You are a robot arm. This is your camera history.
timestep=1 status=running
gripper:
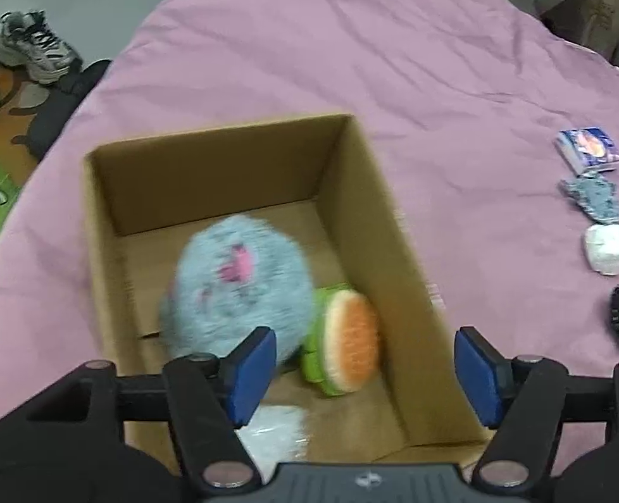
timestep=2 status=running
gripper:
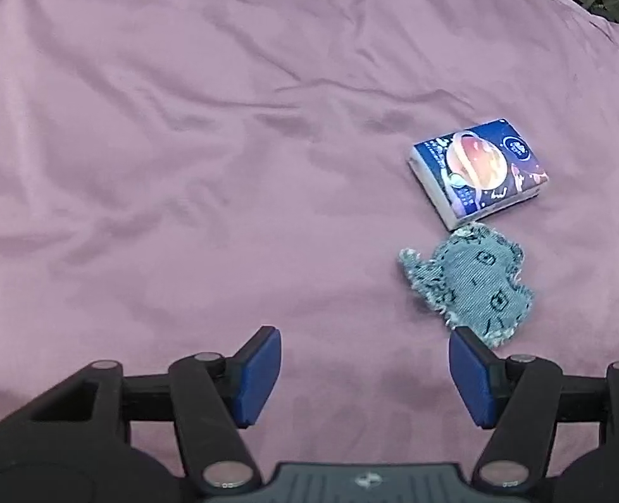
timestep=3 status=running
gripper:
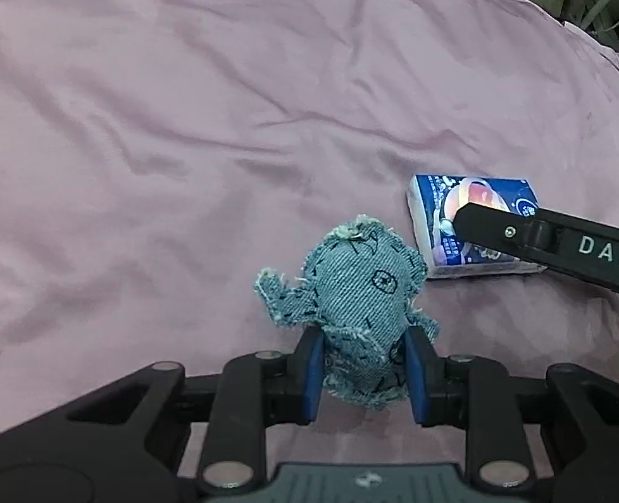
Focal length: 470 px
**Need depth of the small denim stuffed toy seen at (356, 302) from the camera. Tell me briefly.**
Looks like 144 millimeters.

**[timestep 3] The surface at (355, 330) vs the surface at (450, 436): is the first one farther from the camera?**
no

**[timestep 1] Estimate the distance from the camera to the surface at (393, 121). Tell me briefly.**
410 millimeters or so.

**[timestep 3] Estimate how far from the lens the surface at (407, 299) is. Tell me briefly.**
The camera is 148 millimeters from the surface at (407, 299).

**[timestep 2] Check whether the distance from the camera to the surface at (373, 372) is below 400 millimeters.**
yes

